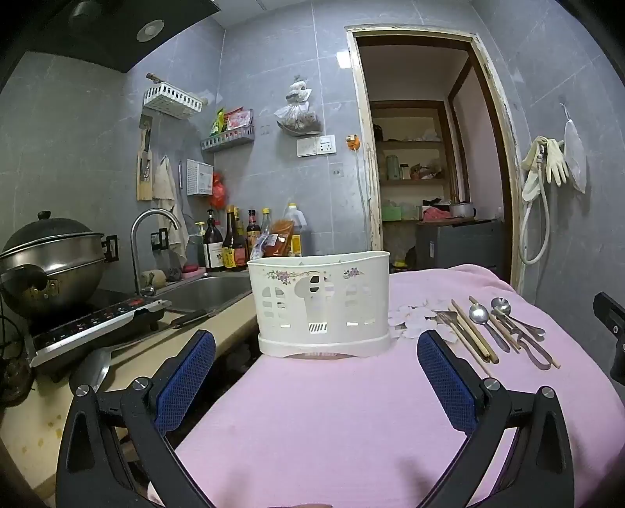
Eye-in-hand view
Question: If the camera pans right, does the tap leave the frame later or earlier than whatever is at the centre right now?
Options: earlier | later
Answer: earlier

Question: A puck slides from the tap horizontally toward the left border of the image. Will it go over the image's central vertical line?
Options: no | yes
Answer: no

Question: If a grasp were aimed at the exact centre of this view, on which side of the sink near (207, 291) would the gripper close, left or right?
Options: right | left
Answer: right

